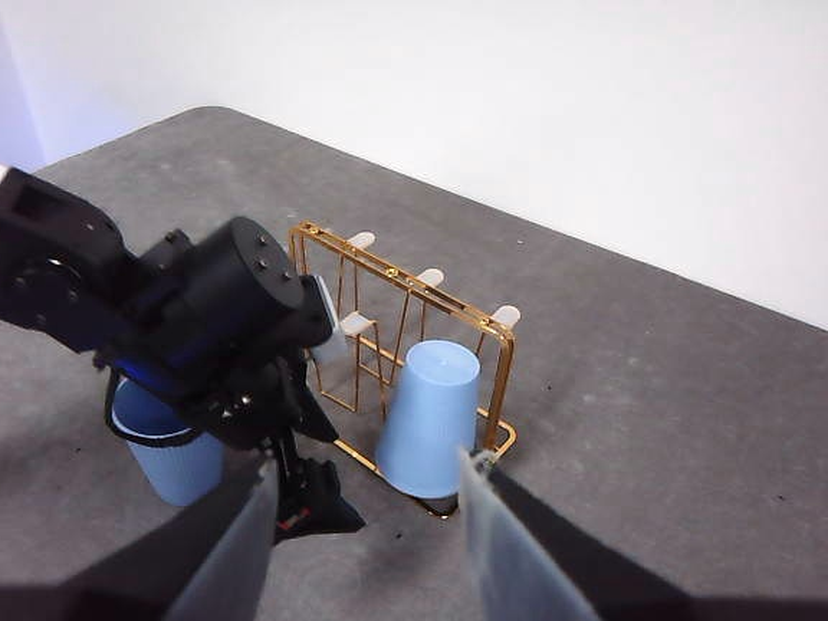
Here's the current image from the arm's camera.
Width of the pale blue cup at (433, 408) please. Give it in cm. Answer in a sentence. -> The pale blue cup at (433, 408) is roughly 6.7 centimetres across.
Before I go further, how long is the pale blue cup at (433, 408) in cm? Answer in a sentence. -> The overall length of the pale blue cup at (433, 408) works out to 12.6 centimetres.
Camera-to-pale blue cup at (433, 408) range in cm? Answer in a sentence. -> Relative to the camera, the pale blue cup at (433, 408) sits at a depth of 46.9 centimetres.
